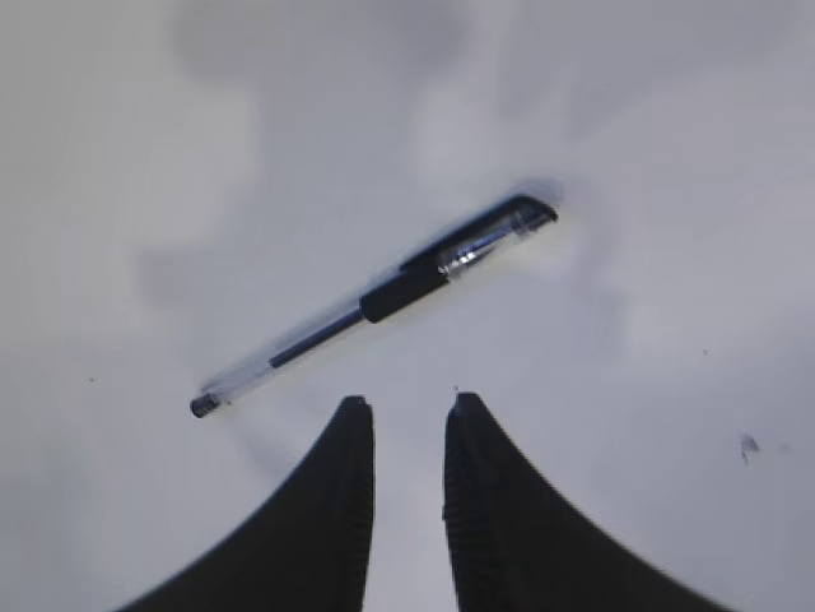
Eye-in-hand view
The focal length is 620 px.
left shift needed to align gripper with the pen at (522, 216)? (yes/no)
No
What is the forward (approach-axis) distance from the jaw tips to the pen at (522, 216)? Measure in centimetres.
7.3 centimetres ahead.
